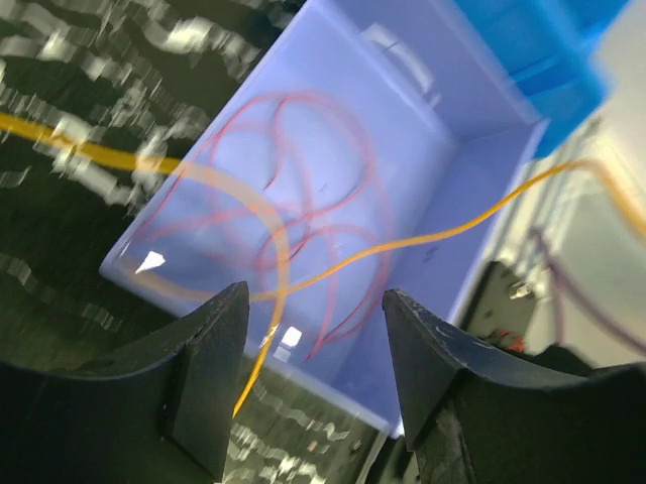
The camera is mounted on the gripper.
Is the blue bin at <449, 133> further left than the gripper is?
nope
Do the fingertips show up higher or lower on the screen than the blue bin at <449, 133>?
lower
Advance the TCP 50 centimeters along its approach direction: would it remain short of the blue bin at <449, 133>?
nope
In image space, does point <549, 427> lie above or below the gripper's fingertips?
below
